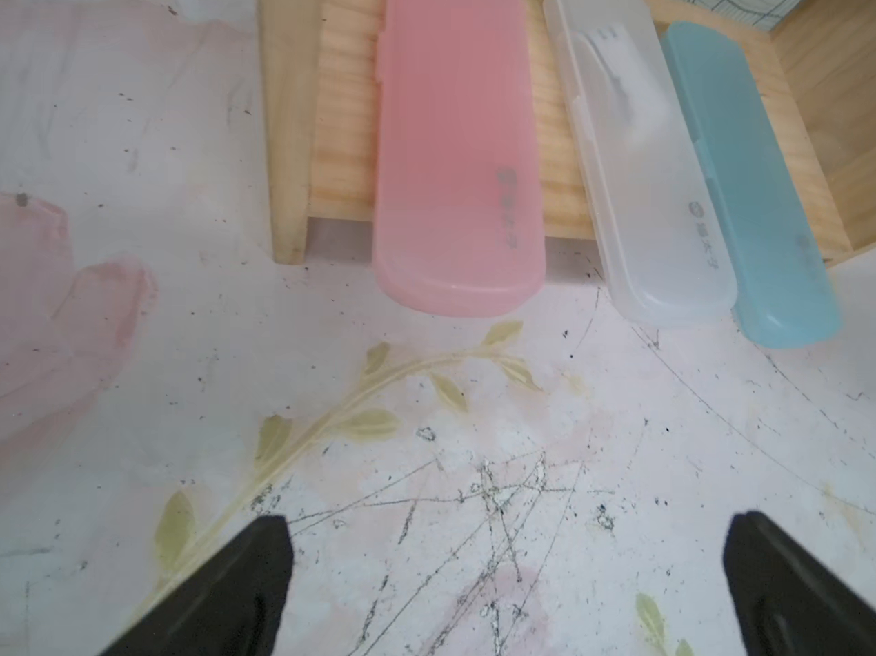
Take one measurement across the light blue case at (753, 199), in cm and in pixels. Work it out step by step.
Actual span ≈ 22.1 cm
Edge pixels: (701, 25), (797, 346)
Span in the image = √((797 − 701)² + (346 − 25)²) = 335 px
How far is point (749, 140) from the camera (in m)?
0.313
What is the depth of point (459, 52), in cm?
23.7
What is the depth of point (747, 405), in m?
0.336
